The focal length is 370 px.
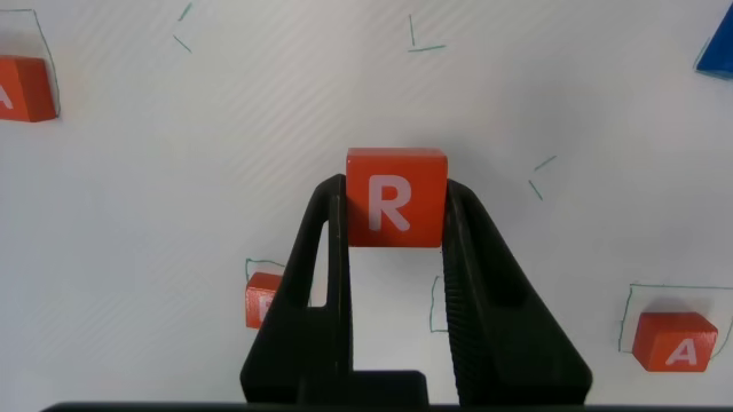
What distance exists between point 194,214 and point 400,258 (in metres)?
0.12

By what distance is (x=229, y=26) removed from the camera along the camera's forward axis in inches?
6.69

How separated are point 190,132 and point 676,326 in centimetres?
27.7

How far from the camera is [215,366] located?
24.7cm

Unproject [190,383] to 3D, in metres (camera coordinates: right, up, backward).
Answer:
(-0.118, -0.125, -0.255)

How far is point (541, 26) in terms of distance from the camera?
0.523 ft

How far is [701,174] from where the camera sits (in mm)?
176

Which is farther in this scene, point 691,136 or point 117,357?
point 117,357

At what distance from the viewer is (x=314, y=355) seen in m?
0.07

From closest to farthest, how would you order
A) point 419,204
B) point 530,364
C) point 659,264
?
point 530,364
point 419,204
point 659,264

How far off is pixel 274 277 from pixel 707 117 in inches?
8.98

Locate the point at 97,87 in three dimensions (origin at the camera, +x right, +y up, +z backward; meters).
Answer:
(-0.133, 0.059, -0.185)

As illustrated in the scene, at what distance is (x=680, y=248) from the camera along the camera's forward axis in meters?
0.19

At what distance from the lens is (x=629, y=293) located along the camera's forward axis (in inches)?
7.98

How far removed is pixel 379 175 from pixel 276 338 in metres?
0.05

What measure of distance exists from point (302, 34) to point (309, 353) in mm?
146

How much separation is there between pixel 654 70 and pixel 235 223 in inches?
8.54

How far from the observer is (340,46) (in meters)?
0.17

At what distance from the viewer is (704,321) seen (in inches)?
7.79

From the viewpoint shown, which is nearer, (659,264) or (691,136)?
(691,136)

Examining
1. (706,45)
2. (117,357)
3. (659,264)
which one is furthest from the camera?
(117,357)

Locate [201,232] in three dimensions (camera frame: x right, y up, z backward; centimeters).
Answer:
(-9.1, -1.6, -21.1)

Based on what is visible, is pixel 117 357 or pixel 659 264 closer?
pixel 659 264
